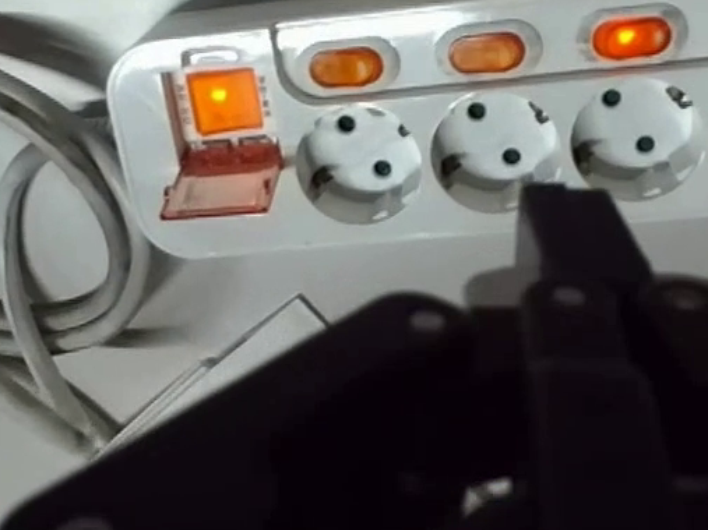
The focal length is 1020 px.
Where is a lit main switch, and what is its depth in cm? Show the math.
Pixel: (226, 99)
Edges: (191, 106), (260, 96)
Size in pixels = sqrt((260 - 191)^2 + (106 - 96)^2) = 70 px
True size: about 2.2 cm
Distance = focal length * true size / size in pixels = 1020 * 2.2 / 70 = 32.1 cm
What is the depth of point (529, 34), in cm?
30.1
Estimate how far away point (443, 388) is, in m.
0.118
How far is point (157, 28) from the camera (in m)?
0.326
